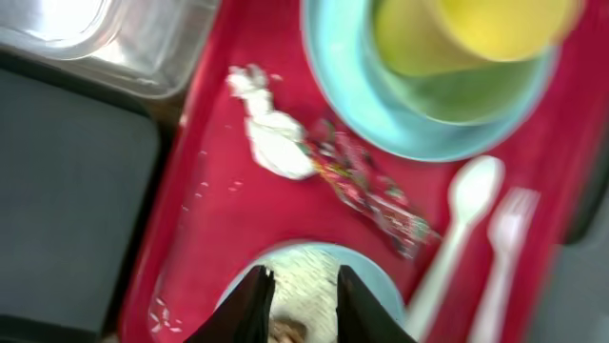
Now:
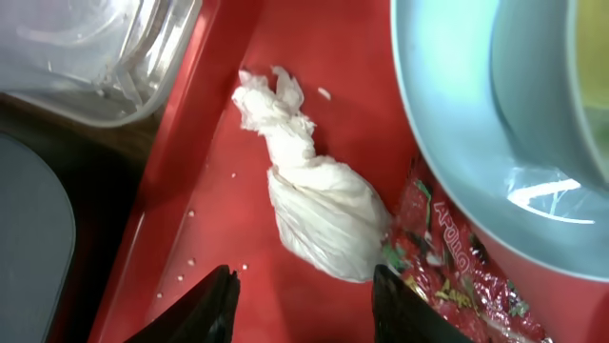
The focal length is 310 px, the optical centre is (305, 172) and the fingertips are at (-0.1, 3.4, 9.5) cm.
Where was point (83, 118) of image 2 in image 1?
[137, 95]
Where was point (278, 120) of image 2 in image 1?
[253, 91]
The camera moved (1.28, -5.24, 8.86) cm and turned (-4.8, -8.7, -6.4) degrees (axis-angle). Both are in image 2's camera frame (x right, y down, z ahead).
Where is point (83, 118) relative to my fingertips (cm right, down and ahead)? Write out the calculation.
Same point in image 1: (137, 95)
Lens distortion: small
With the camera's turn undone = (137, 95) rotated by (4.8, 8.7, 6.4) degrees = (201, 58)
Disparity in x = 201 − 83 = 118 px
Pixels from centre = 201 − 305 = -104 px
Depth = (focal length × move right − pixels from centre × move ahead) / disparity = (310 × 1.28 − (-104) × 8.86) / 118 = (396.8 − (-921.44)) / 118 = 1318.24 / 118 = 11.2 cm
Right of the camera = (x − centre x) × depth / focal length = (83 − 305) × 11.2 / 310 = -8.0 cm
Down from the camera = (y − centre y) × depth / focal length = (118 − 172) × 11.2 / 310 = -2.0 cm
Offset = (right, down, depth) − fingertips = (-8.0, -2.0, 11.2) − (-0.1, 3.4, 9.5) = (-7.9, -5.4, 1.7) cm
Between the fingers? no
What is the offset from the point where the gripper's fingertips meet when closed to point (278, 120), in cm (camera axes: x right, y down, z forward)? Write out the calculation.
Same point in image 1: (253, 91)
Lens distortion: small
With the camera's turn undone = (253, 91) rotated by (4.8, 8.7, 6.4) degrees = (311, 61)
Disparity in y = 61 − 120 = -59 px
Pixels from centre = 61 − 172 = -111 px
Depth = (focal length × move down − pixels from centre × move ahead) / disparity = (310 × (-5.24) − (-111) × 8.86) / (-59) = (-1624.4 − (-983.46)) / (-59) = -640.94 / (-59) = 10.9 cm
Right of the camera = (x − centre x) × depth / focal length = (278 − 305) × 10.9 / 310 = -0.9 cm
Down from the camera = (y − centre y) × depth / focal length = (120 − 172) × 10.9 / 310 = -1.8 cm
Offset = (right, down, depth) − fingertips = (-0.9, -1.8, 10.9) − (-0.1, 3.4, 9.5) = (-0.8, -5.2, 1.4) cm
Between the fingers? no
